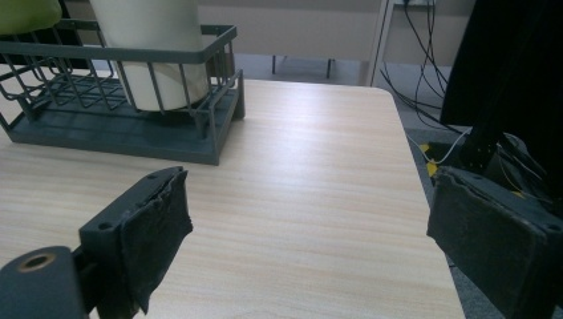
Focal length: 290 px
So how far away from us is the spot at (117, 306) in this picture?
6.4 centimetres
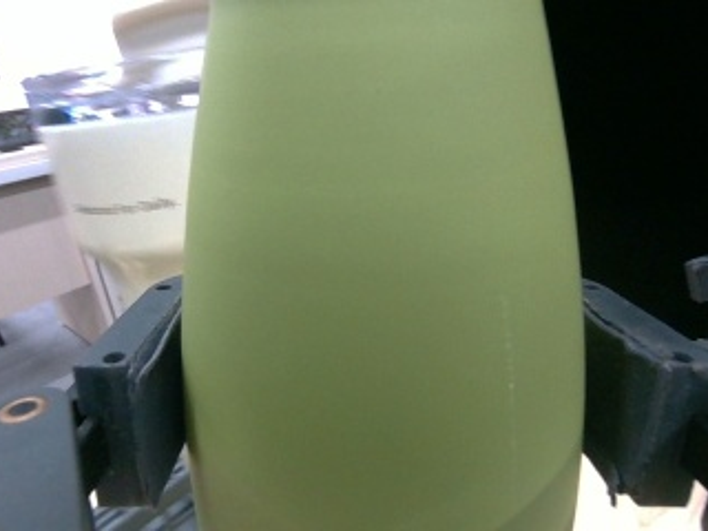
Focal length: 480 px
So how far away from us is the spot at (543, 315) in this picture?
6.3 centimetres
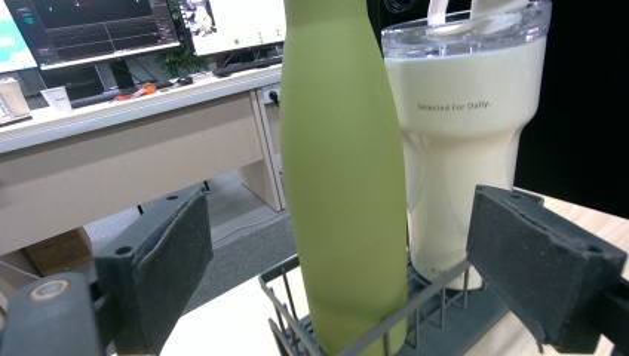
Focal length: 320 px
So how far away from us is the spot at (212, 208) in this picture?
195.0 centimetres
